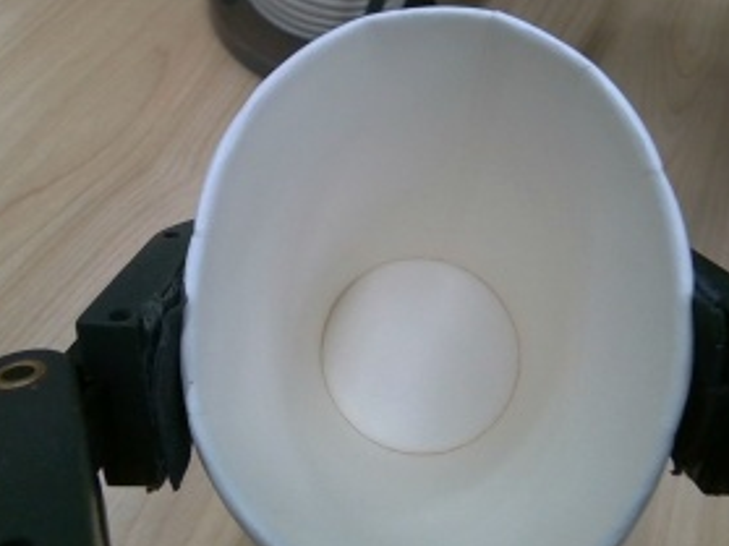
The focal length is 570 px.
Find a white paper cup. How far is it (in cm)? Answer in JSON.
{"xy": [440, 270], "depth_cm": 13.9}
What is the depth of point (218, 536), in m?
0.170
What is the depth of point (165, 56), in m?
0.244
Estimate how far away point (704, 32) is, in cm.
32.2
